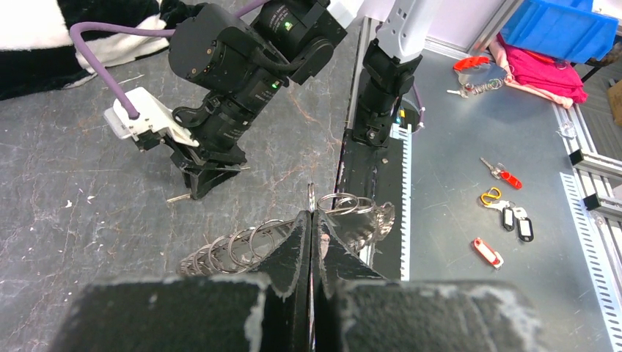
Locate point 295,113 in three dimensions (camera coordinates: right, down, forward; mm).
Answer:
(-38, -117, 581)

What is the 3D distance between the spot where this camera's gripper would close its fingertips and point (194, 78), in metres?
0.19

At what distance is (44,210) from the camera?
404 millimetres

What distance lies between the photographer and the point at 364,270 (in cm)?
8.1

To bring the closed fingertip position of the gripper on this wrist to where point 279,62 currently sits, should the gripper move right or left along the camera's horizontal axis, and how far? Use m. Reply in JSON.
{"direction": "left", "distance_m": 0.035}

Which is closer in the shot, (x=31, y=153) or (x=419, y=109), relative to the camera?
(x=31, y=153)

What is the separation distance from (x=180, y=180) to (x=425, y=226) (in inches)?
15.30

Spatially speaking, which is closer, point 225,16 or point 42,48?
point 225,16

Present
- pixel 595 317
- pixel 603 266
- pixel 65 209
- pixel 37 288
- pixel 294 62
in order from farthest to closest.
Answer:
pixel 603 266 > pixel 595 317 > pixel 65 209 > pixel 37 288 > pixel 294 62

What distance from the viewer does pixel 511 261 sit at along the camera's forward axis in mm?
521

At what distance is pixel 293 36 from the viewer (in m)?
0.31

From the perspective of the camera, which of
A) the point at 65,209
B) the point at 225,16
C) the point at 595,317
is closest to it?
the point at 225,16

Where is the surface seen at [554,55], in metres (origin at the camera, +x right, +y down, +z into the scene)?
(0.599, -0.306, 0.789)

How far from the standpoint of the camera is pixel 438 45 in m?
0.80

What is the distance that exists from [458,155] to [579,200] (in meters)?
0.27

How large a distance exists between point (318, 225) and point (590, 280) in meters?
0.65

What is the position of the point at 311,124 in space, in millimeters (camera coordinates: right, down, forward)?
(-8, -96, 577)

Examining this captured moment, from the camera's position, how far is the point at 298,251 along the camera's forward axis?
9.5cm

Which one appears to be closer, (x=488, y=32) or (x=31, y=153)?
(x=31, y=153)

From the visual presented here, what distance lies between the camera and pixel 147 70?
55.7cm

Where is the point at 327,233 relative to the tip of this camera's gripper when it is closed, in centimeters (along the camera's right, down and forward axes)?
(0.6, 0.1, -3.7)

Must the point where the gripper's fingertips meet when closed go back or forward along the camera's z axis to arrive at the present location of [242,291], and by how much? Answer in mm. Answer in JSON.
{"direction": "back", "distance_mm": 116}

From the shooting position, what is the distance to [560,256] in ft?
1.80

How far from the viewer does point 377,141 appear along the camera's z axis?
0.57 meters

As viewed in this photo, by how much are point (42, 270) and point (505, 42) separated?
1036 mm

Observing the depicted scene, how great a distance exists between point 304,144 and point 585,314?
0.53 meters

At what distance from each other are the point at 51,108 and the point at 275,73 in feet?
1.28
